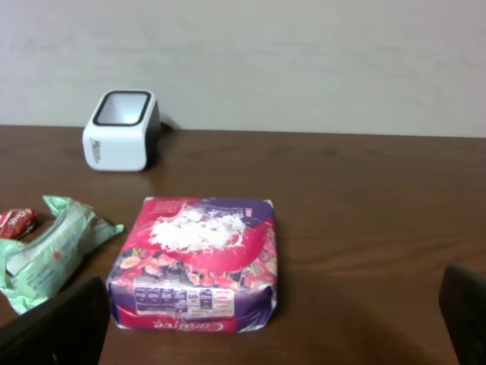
Input: Suppose the right side of the image were blacked out. Would the green packet at <34, 265> be hidden?
A: no
B: yes
Output: A
Input: Splitting the image down the middle, would the left piece hold less or more of the green packet at <34, 265> than the right piece?
A: less
B: more
Output: B
